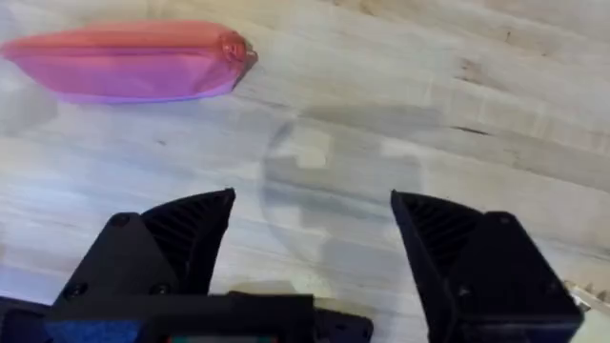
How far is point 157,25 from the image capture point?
373 millimetres

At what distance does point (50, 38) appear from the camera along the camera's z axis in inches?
12.57

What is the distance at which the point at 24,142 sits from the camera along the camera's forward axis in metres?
0.42

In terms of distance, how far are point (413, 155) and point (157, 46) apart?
31.8cm

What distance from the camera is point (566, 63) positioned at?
44.3 centimetres

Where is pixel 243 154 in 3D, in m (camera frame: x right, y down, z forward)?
(-0.082, -0.015, 0.436)

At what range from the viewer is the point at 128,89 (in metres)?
0.36

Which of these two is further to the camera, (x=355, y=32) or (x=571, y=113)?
(x=571, y=113)

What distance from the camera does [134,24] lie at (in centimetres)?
38.4

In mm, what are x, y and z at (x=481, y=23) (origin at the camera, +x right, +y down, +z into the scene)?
(213, -178, 431)

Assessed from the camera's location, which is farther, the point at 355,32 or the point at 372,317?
the point at 372,317

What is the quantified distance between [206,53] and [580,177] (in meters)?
0.50

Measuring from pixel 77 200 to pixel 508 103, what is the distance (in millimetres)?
555

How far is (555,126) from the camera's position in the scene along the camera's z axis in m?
0.45

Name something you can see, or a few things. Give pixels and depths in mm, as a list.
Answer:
- bag (129,62): 336 mm

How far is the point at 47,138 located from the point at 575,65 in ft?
2.17

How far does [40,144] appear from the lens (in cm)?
41.9
